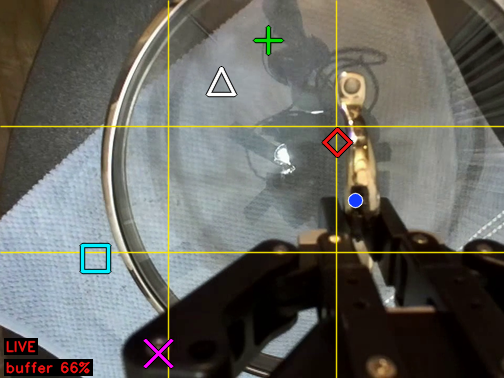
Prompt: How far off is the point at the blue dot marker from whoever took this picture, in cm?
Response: around 14.8 cm

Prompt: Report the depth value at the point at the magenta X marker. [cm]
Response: around 8.3 cm

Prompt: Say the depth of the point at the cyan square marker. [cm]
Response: around 34.3 cm

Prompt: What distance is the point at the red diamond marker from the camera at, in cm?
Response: around 30.9 cm

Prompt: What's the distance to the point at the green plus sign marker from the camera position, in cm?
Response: around 29.1 cm

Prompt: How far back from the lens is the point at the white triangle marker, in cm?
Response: around 30.0 cm

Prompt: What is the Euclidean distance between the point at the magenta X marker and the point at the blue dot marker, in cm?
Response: around 9.4 cm

